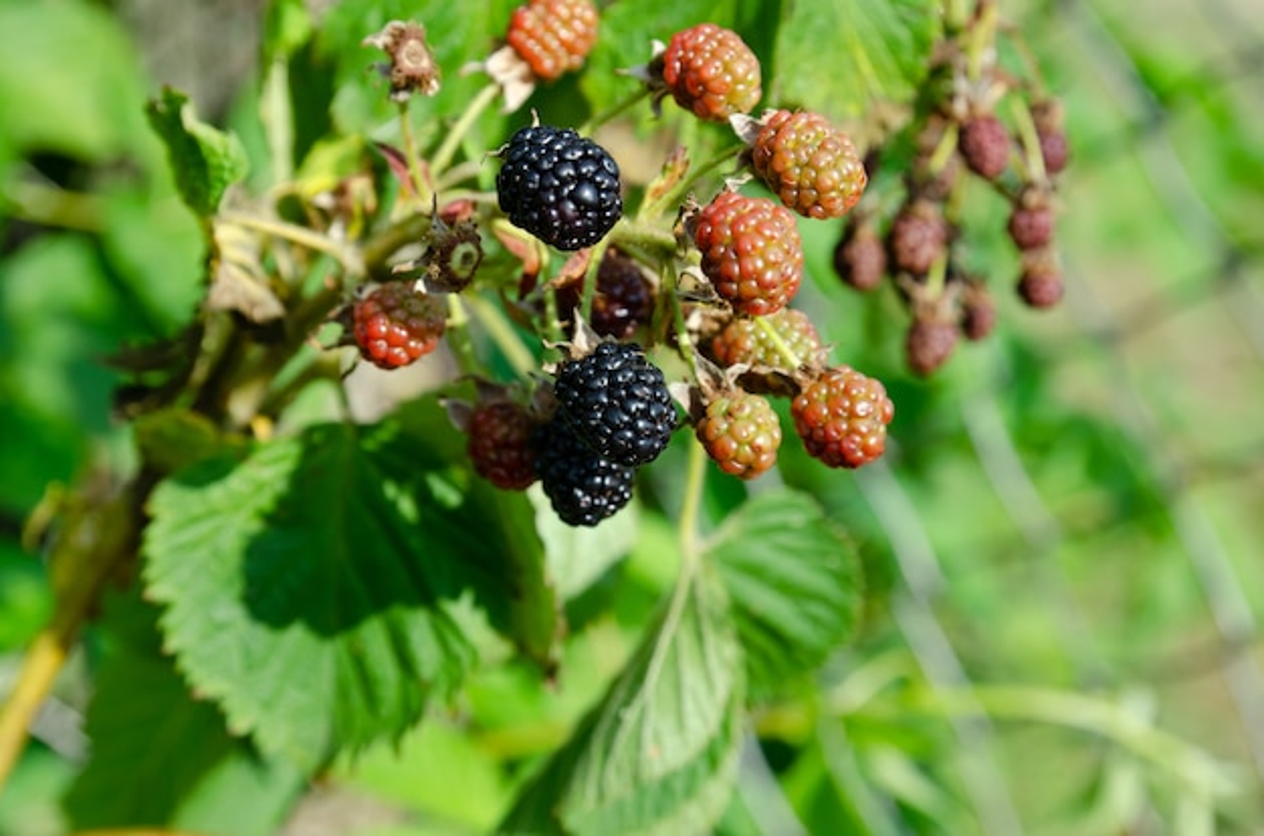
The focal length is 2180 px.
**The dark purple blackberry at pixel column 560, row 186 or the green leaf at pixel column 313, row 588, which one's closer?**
the dark purple blackberry

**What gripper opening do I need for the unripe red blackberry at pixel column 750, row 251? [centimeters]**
about 1.6 centimeters

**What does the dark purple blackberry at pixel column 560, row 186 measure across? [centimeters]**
about 1.7 centimeters

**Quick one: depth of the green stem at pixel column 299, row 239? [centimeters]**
about 32.2 centimeters

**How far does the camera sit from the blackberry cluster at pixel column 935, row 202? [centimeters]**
about 35.8 centimeters

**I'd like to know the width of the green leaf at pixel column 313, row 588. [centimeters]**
about 5.4 centimeters

